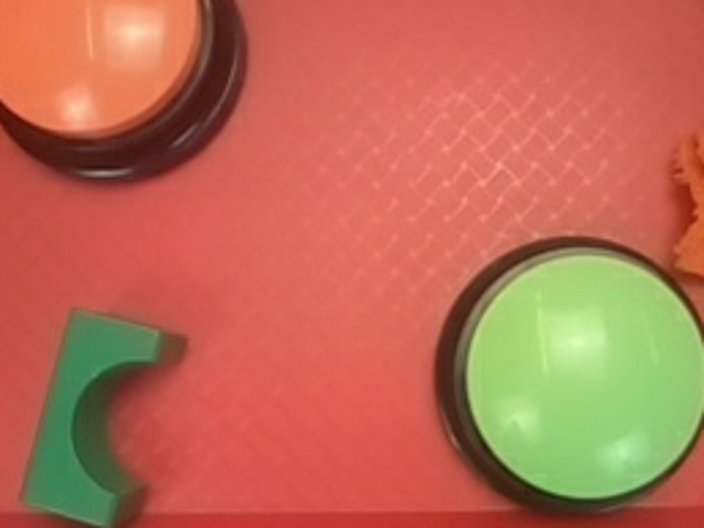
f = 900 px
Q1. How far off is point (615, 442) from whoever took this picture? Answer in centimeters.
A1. 24.8 centimeters

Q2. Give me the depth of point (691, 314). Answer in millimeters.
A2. 255 millimeters

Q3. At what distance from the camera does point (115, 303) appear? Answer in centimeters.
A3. 29.9 centimeters

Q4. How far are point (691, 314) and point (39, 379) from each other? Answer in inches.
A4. 8.1 inches

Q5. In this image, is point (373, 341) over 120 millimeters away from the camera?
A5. Yes

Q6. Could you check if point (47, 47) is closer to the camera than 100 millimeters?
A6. No

